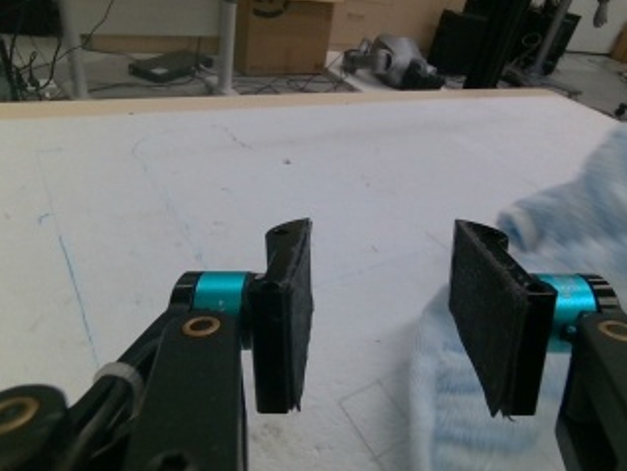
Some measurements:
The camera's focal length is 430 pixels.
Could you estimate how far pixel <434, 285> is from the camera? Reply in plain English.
Close to 0.22 meters.
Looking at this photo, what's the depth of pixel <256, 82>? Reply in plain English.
I'd say 2.29 meters.
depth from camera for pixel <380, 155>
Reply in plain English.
Somewhere near 0.34 meters.
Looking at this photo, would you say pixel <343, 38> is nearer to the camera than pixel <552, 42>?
Yes.
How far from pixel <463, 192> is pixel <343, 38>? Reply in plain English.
Roughly 2.78 meters in a straight line.
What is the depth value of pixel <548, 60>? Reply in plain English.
Looks like 3.37 meters.
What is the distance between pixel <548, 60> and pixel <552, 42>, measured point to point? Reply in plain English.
Approximately 0.14 meters.
